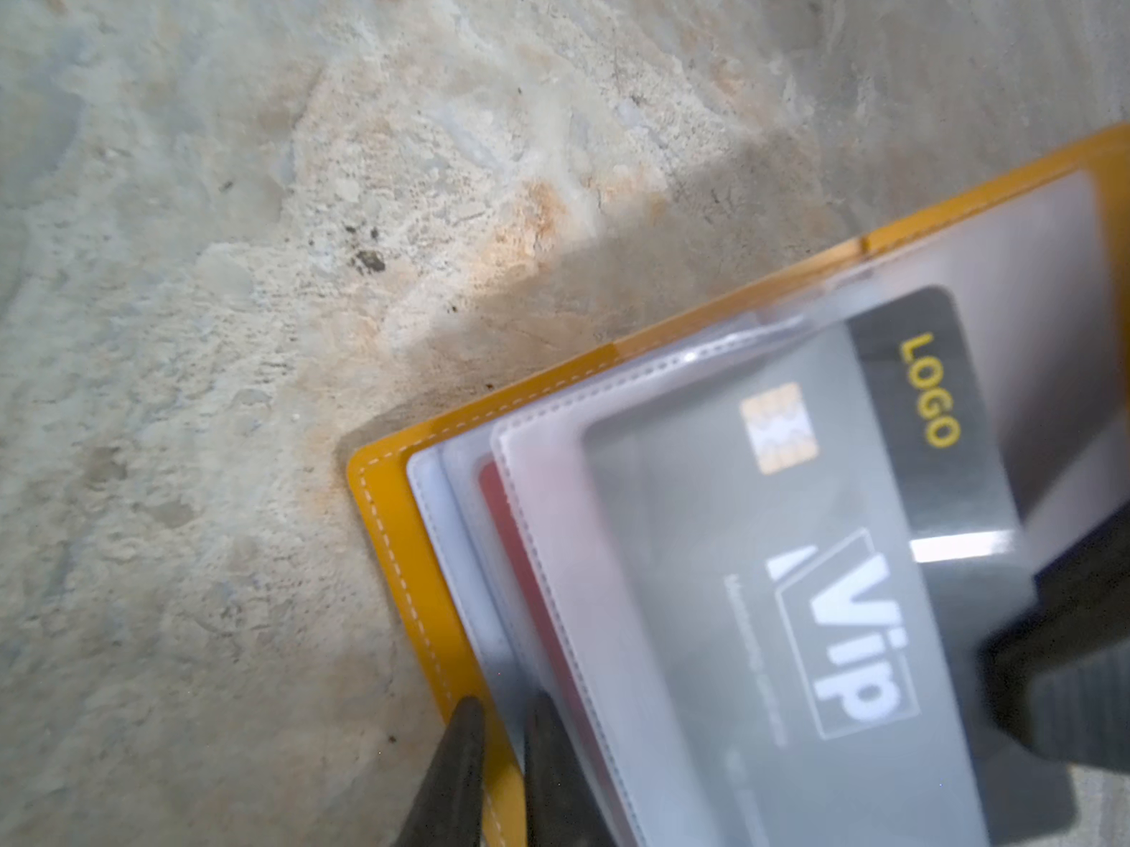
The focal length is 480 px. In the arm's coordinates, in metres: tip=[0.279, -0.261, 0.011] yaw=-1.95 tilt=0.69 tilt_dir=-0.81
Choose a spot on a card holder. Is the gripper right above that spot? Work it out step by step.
Card holder: at (411, 575)
Spot straight below the gripper: (497, 723)
Gap right in the image ≈ -0.017 m
Gap up in the image ≈ 0.028 m
Image right, in the arm's axes = (cos(yaw), sin(yaw)) = (cos(-1.95), sin(-1.95)) = (-0.370, -0.929)
Image up, in the arm's axes = (-sin(yaw), cos(yaw)) = (0.929, -0.370)
Move = gap right · image right + gap up · image up = -0.017 · (-0.370, -0.929) + 0.028 · (0.929, -0.370) = (0.032, 0.005) m
Goal = tip + move = (0.279, -0.261) + (0.032, 0.005) = (0.311, -0.256) m
Distance to move = √(0.032² + 0.005²) = 0.032 m
Lined up (within 0.02 m)? 0.032 ≥ 0.02, so no
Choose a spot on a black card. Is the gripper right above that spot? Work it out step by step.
Black card: at (770, 522)
Spot straight below the gripper: (497, 723)
Gap right in the image ≈ 0.034 m
Gap up in the image ≈ 0.036 m
Image right, in the arm's axes = (cos(yaw), sin(yaw)) = (cos(-1.95), sin(-1.95)) = (-0.370, -0.929)
Image up, in the arm's axes = (-sin(yaw), cos(yaw)) = (0.929, -0.370)
Move = gap right · image right + gap up · image up = 0.034 · (-0.370, -0.929) + 0.036 · (0.929, -0.370) = (0.021, -0.045) m
Goal = tip + move = (0.279, -0.261) + (0.021, -0.045) = (0.300, -0.306) m
Distance to move = √(0.021² + (-0.045)²) = 0.050 m
Lined up (within 0.02 m)? 0.050 ≥ 0.02, so no
